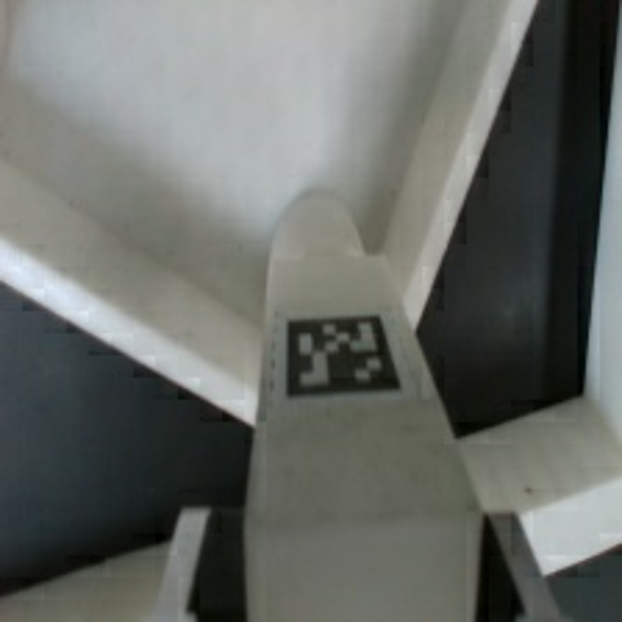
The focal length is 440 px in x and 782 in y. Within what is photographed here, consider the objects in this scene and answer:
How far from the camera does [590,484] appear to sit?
0.162m

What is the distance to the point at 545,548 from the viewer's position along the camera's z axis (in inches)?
6.46

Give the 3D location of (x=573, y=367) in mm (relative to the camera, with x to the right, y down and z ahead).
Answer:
(106, 14, 182)

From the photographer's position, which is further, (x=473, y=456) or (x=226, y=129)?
(x=473, y=456)

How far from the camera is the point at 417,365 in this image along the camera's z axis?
3.48 inches

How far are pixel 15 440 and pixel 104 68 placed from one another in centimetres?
8.5

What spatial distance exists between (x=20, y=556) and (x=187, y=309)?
0.093m

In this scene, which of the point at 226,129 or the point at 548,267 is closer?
the point at 226,129

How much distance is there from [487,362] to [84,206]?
15.0cm

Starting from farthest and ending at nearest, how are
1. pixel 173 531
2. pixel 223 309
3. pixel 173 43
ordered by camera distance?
pixel 173 531 > pixel 223 309 > pixel 173 43

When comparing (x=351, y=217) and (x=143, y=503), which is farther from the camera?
(x=143, y=503)

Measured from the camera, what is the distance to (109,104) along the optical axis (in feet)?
0.436

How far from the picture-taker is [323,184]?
14.7 cm

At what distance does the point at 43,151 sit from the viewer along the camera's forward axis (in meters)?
0.134

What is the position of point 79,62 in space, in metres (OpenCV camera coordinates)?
(-0.069, -0.040, 0.129)

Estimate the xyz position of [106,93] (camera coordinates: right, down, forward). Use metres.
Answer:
(-0.063, -0.036, 0.132)

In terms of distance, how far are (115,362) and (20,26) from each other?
65mm

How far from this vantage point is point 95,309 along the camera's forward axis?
0.130 metres

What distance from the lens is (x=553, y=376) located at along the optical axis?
18.2cm

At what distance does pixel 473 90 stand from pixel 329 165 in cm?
4.6

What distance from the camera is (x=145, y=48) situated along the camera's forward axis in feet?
0.428

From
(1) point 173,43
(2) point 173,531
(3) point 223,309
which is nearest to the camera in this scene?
(1) point 173,43
